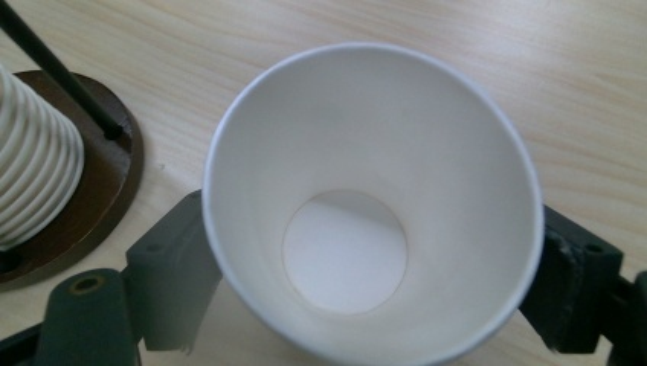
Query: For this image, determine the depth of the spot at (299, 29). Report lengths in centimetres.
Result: Roughly 19.2 centimetres.
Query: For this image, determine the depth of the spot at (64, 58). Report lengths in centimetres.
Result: Roughly 18.2 centimetres.
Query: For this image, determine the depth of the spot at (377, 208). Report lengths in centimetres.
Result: Roughly 15.1 centimetres.
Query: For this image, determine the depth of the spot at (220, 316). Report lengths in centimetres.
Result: Roughly 13.3 centimetres.
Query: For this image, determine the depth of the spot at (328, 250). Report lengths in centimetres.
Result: Roughly 14.4 centimetres.
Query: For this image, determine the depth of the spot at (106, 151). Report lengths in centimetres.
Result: Roughly 14.7 centimetres.
